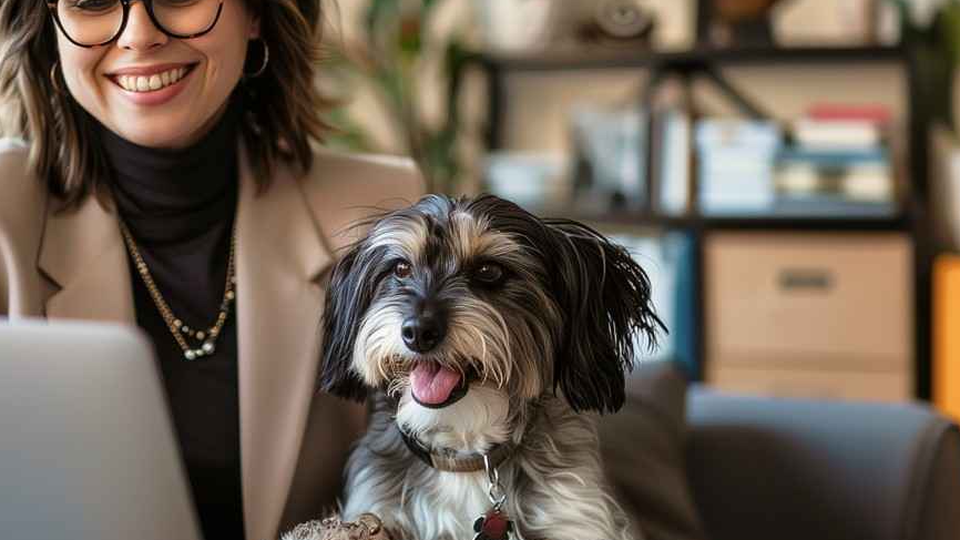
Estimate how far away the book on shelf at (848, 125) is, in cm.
418.8
